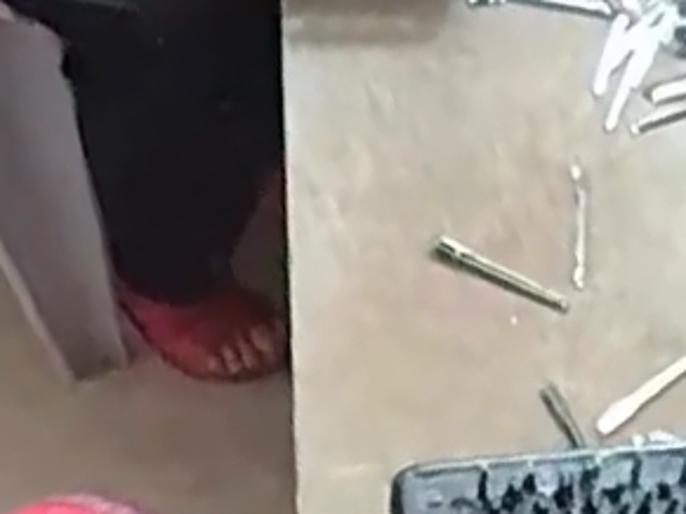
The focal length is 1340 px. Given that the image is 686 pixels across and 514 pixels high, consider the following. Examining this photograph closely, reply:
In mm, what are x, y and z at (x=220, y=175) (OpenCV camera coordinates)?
(-89, -60, 1012)

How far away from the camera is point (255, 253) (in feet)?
3.556

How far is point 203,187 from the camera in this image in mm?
1022

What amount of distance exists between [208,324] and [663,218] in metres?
0.597

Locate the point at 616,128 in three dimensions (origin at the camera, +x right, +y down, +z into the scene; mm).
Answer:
(132, -62, 641)

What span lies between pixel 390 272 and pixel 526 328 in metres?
0.065

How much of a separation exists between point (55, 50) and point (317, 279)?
35.2cm

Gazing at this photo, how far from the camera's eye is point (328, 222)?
605 mm

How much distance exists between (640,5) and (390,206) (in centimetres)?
18.7

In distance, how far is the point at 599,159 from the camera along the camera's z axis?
632 mm

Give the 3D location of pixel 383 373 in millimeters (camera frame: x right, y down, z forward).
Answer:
(17, 49, 560)

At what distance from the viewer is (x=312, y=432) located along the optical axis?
0.545 m

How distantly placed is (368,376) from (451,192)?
0.103 metres

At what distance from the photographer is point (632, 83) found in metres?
0.657

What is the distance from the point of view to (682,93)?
0.653 m

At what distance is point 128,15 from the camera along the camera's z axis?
83.7 centimetres

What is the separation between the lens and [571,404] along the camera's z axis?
0.552m

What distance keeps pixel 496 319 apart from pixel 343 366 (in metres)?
0.071
